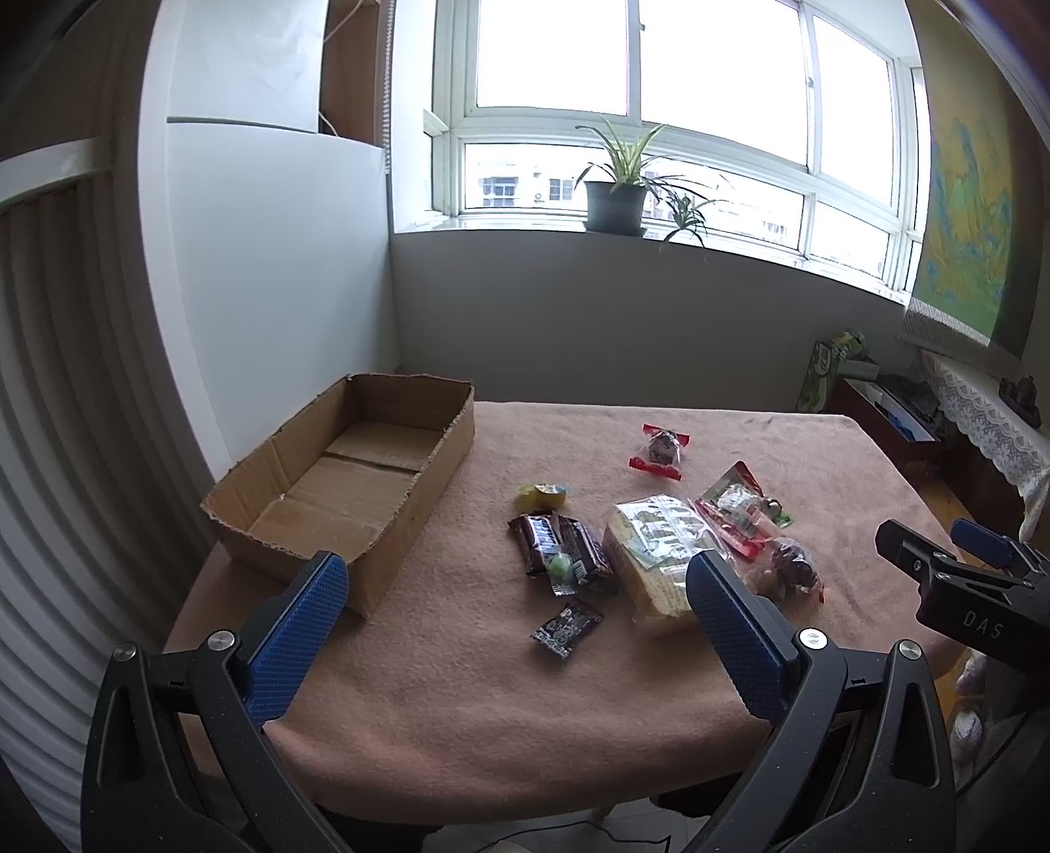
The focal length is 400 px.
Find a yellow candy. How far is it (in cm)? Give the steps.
Location: (540, 497)
Opposite edges: (514, 499), (566, 499)
Span in the image = 566 - 514 = 52 px
True span ≈ 4.9 cm
Depth = focal length * true span / span in the image = 400 * 4.9 / 52 = 37.7 cm
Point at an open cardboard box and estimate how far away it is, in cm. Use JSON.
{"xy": [342, 485], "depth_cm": 37.1}
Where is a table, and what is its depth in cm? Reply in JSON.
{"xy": [460, 688], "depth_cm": 21.3}
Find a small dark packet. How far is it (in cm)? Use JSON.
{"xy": [566, 621], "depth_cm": 25.0}
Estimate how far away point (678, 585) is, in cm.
24.0
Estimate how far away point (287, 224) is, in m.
0.402
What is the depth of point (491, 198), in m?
1.418
